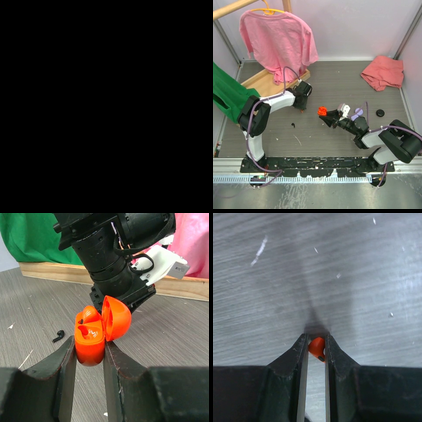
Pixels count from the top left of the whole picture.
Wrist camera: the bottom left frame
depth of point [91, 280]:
48.8 cm
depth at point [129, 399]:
5.3 cm
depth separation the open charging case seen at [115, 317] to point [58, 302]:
33.0 cm
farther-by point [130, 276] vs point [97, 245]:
5.5 cm
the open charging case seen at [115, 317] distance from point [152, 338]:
25.6 cm
